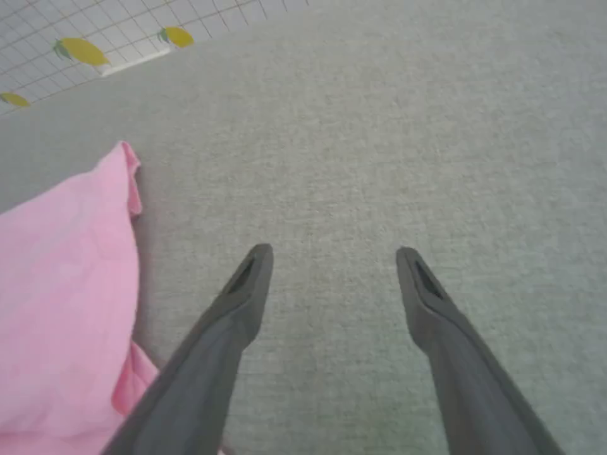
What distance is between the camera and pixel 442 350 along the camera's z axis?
0.232 feet

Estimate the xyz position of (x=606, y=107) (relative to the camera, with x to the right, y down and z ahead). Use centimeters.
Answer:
(13.4, -5.3, 12.6)

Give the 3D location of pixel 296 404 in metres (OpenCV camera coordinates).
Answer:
(-0.002, 0.063, 0.111)

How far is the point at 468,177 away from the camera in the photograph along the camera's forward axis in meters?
0.130

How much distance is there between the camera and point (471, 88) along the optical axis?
0.151 metres

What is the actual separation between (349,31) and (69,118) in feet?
0.769

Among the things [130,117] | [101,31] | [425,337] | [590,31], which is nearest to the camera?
[425,337]

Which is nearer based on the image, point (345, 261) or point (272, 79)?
point (345, 261)

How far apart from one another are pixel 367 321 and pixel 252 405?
0.171 ft

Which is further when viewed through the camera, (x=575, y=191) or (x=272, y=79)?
(x=272, y=79)

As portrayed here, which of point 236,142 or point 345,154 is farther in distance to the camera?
point 236,142

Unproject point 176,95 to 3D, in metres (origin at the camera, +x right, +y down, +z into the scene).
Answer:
(-0.090, -0.094, 0.228)

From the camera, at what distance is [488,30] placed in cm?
16.8

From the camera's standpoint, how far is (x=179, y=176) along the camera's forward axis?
7.23 inches

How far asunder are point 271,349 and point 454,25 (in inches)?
8.05

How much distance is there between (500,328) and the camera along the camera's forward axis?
102mm

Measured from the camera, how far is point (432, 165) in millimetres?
137

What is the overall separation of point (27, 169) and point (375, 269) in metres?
0.274

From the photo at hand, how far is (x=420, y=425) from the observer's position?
98 millimetres

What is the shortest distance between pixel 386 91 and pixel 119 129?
7.34 inches

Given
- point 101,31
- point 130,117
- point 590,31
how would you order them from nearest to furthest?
point 590,31
point 130,117
point 101,31

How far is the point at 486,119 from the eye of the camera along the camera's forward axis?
14.0 cm

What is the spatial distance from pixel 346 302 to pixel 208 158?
11.7 cm
